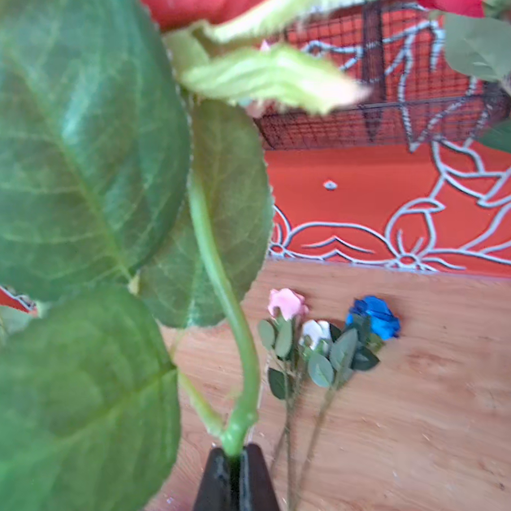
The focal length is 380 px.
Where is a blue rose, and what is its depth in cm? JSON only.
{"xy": [370, 305], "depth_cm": 51.6}
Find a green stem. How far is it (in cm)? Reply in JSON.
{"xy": [242, 418], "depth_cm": 9.1}
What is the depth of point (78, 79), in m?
0.058
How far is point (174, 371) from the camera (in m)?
0.078
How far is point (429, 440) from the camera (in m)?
0.421
